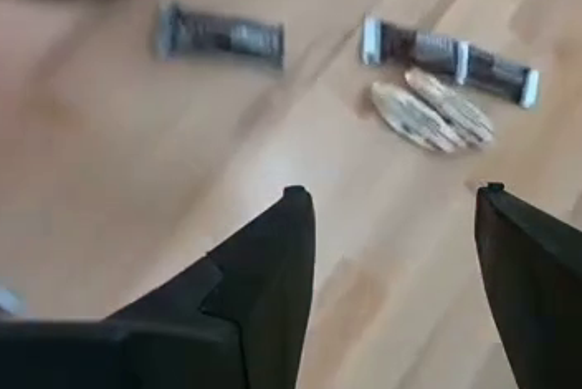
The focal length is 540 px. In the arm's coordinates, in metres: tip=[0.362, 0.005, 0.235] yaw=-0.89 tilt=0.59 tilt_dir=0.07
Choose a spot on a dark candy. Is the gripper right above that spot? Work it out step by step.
Dark candy: at (220, 37)
Spot straight below the gripper: (229, 193)
Error right in the picture ≈ -0.009 m
Error up in the picture ≈ 0.096 m
Picture right, in the arm's axes = (cos(yaw), sin(yaw)) = (cos(-0.89), sin(-0.89)) = (0.629, -0.777)
Picture up, in the arm's axes = (-sin(yaw), cos(yaw)) = (0.777, 0.629)
Move = error right × picture right + error up × picture up = -0.009 × (0.629, -0.777) + 0.096 × (0.777, 0.629) = (0.069, 0.067) m
New position = tip + move = (0.362, 0.005) + (0.069, 0.067) = (0.431, 0.072) m
Distance to move = √(0.069² + 0.067²) = 0.096 m
Lined up (within 0.02 m)? 0.096 ≥ 0.02, so no
